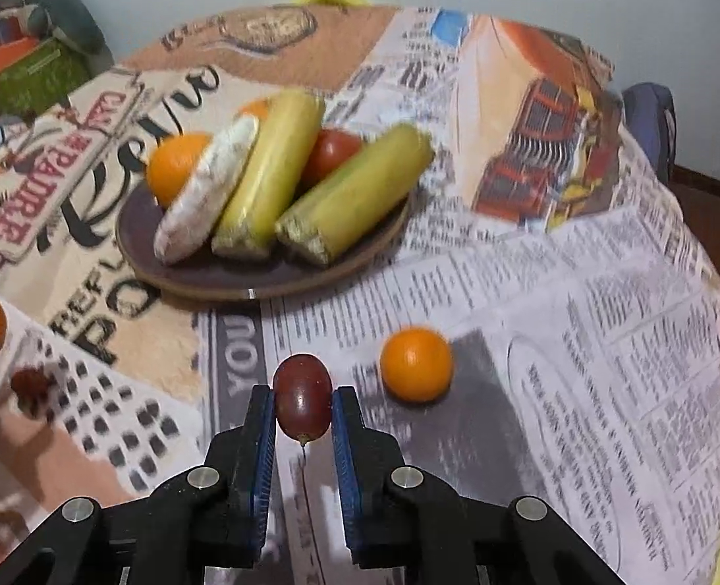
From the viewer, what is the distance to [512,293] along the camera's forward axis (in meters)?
0.22

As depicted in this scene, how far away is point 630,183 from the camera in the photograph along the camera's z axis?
0.28 meters

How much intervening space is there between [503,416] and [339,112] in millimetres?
295

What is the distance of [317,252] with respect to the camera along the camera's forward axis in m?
0.20

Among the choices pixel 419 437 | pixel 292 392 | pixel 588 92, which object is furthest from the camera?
pixel 588 92

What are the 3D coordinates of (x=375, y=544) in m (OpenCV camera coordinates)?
(0.004, 0.045, 0.064)

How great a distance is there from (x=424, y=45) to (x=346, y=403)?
1.526 ft

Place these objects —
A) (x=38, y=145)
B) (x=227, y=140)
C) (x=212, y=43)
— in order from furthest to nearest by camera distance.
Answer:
(x=212, y=43)
(x=38, y=145)
(x=227, y=140)

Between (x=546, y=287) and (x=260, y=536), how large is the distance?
19.9 cm

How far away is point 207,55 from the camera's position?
0.41 meters

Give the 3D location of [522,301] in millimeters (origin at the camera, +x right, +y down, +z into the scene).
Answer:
(90, 4, 213)

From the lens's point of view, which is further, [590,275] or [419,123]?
[419,123]

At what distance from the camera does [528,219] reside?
0.26m

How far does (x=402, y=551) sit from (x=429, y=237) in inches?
7.93

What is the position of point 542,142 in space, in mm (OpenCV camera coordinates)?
(164, -129, 316)

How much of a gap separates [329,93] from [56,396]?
363 mm

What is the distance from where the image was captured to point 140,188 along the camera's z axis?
26.1cm

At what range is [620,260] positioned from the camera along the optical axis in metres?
0.23

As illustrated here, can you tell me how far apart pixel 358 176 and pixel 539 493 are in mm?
180

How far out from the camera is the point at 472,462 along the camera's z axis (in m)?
0.16

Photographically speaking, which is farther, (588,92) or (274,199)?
(588,92)

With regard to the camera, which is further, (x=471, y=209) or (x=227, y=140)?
(x=471, y=209)

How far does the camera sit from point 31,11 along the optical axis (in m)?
0.82
